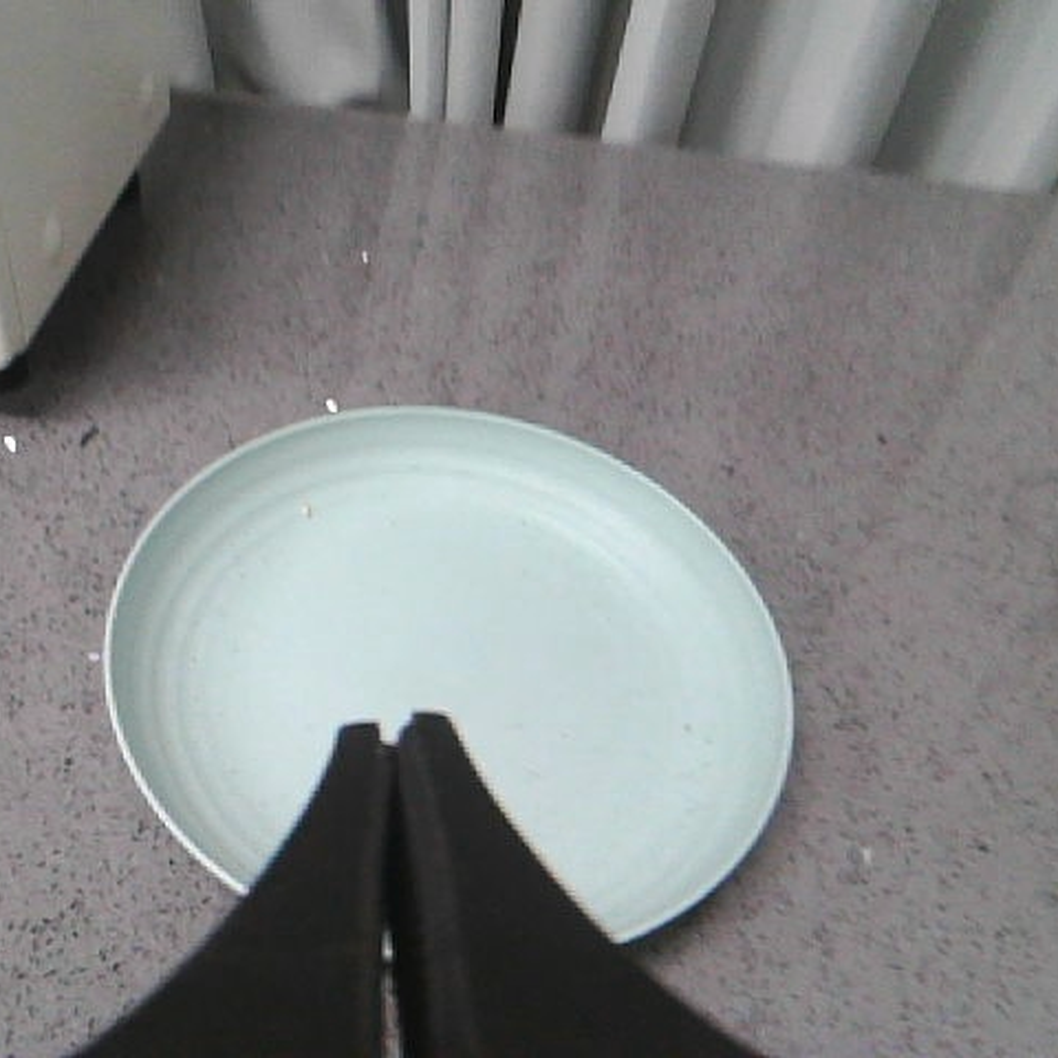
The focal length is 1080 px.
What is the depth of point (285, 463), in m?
0.374
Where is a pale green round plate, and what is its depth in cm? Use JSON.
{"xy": [386, 563], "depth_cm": 36.6}
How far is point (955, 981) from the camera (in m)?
0.286
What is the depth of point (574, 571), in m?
0.370
